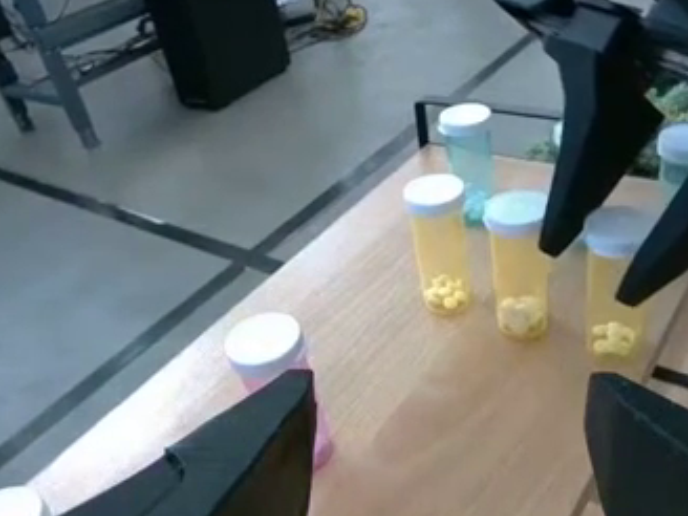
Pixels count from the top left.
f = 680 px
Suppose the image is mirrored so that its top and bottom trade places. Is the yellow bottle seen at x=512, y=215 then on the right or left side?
right
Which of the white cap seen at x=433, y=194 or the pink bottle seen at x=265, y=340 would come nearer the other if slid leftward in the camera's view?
the white cap
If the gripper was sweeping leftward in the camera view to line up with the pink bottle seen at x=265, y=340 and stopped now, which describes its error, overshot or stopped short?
stopped short
